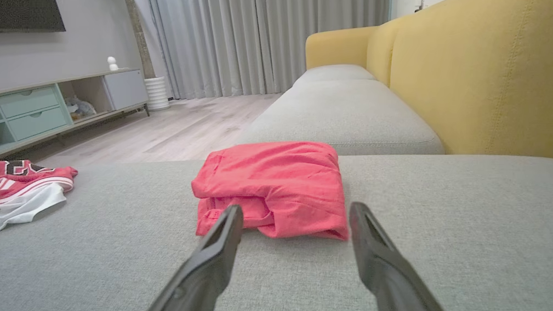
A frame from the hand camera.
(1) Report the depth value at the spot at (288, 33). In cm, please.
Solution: 360.8 cm
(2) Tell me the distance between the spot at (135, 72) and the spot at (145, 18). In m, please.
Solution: 1.291 m
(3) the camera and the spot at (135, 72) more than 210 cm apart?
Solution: yes
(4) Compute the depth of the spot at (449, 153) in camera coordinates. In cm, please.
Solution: 67.9 cm
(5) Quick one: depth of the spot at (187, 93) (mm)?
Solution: 4107 mm
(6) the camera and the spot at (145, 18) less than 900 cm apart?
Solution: yes
